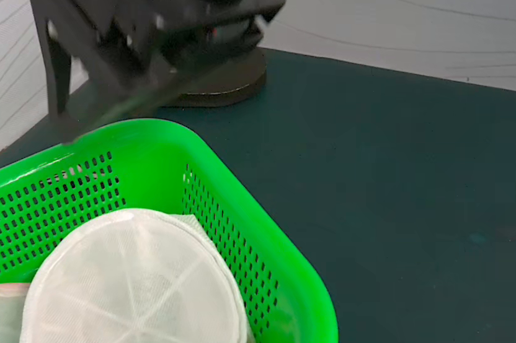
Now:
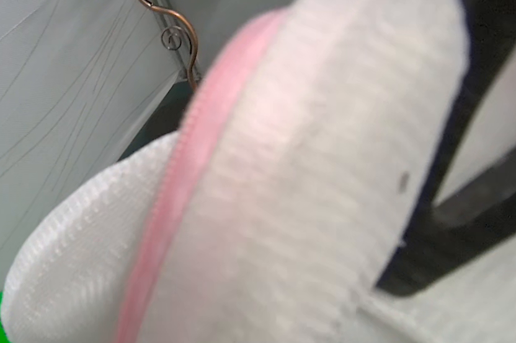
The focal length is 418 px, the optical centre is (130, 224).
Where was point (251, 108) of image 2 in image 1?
moved
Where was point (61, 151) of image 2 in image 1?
out of view
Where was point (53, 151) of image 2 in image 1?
out of view
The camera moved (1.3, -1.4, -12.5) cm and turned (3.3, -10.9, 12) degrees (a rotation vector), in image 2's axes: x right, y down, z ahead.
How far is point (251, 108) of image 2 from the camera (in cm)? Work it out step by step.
In image 1: it moved, so can't triangulate
Depth by eye ≈ 5.5 cm
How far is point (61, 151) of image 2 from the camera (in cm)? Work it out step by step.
In image 1: out of view, so can't triangulate
Depth by eye ≈ 69.4 cm
